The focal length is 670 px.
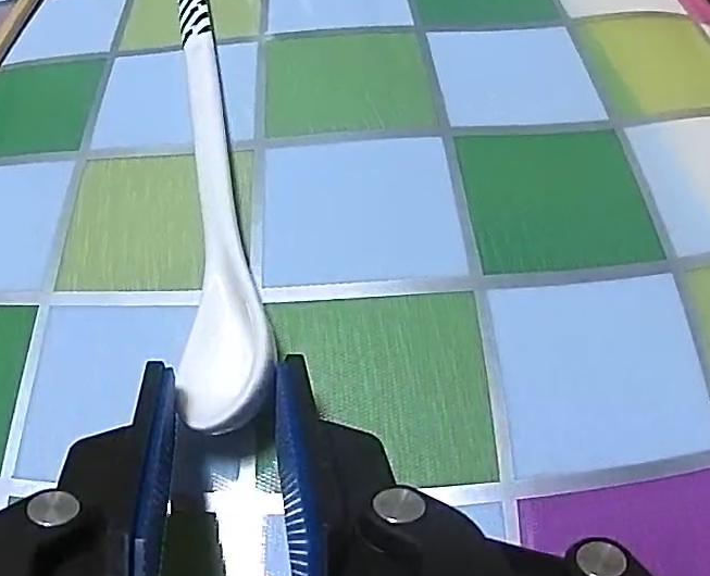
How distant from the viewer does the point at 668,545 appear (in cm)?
11.6

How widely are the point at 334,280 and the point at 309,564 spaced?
0.083 metres

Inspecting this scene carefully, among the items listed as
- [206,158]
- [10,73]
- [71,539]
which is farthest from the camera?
[10,73]

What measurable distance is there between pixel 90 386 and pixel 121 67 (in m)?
0.112

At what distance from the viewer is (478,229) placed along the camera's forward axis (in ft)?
0.521

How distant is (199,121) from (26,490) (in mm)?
108

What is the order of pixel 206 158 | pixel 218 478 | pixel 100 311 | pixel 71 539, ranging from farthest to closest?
1. pixel 206 158
2. pixel 100 311
3. pixel 218 478
4. pixel 71 539

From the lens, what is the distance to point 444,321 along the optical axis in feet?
0.479

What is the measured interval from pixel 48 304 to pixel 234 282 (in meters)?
0.047

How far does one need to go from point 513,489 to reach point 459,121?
0.100 metres

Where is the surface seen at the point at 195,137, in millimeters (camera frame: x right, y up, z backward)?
(-43, 41, -175)

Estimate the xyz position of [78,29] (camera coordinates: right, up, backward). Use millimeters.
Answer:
(-97, 92, -211)

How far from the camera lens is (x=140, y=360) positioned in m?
0.140

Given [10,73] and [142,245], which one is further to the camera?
[10,73]

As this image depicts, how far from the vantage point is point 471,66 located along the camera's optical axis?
7.55 inches

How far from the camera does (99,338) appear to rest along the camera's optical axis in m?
0.143

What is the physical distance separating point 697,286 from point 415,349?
2.82 inches

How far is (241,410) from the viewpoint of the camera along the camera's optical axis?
124mm

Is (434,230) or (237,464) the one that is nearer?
(237,464)

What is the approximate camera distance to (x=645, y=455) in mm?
127

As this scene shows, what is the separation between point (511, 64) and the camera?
19.2 cm

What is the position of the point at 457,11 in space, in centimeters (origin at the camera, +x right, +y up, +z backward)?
(3.7, 9.0, -20.7)

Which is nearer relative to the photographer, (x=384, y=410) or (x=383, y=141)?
(x=384, y=410)
